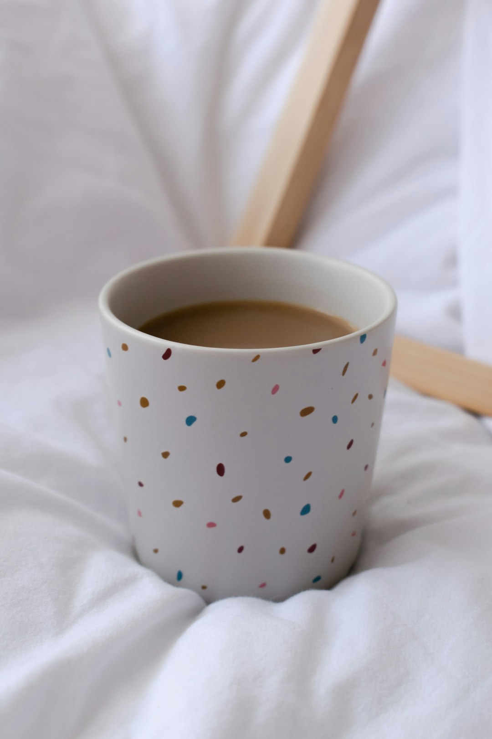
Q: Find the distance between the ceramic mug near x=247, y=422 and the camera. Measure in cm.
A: 25.6
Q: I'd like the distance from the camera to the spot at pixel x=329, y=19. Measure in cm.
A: 39.3
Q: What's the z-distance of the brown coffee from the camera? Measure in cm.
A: 30.4
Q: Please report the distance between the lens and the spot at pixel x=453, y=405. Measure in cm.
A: 38.0
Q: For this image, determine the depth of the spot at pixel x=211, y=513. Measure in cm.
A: 27.1
